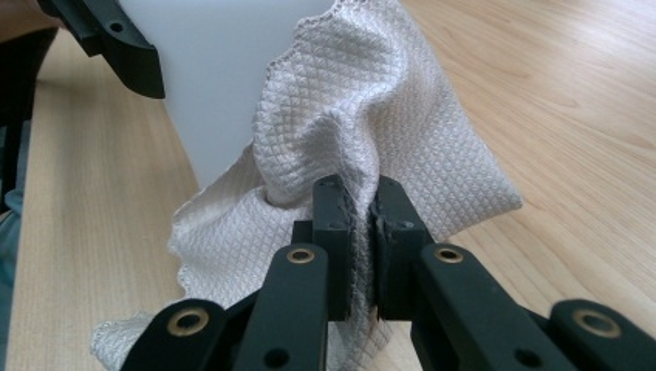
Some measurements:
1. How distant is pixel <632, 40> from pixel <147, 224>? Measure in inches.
~15.6in.
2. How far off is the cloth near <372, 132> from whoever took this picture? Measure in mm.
~96mm.
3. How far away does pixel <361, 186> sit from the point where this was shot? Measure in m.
~0.090m.
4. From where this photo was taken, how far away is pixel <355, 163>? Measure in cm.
~9.1cm.
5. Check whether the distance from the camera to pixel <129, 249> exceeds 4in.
Yes.
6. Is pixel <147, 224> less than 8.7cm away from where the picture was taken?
No.
